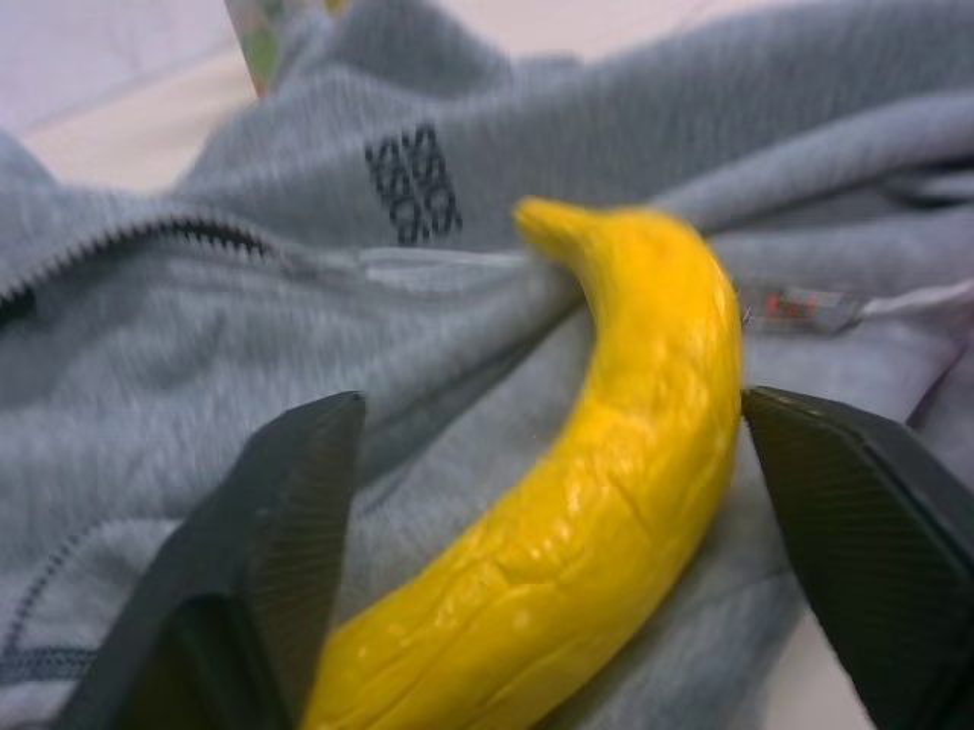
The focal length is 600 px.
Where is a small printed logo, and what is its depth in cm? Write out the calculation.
Position in the image: (407, 183)
Edge pixels: (396, 134), (431, 241)
Span in the image = sqrt((431 - 396)^2 + (241 - 134)^2) = 113 px
True span: about 3.1 cm
Distance from the camera = focal length * true span / span in the image = 600 * 3.1 / 113 = 16.5 cm
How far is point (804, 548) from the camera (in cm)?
7.7
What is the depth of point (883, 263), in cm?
12.0
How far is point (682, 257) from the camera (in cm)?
10.5
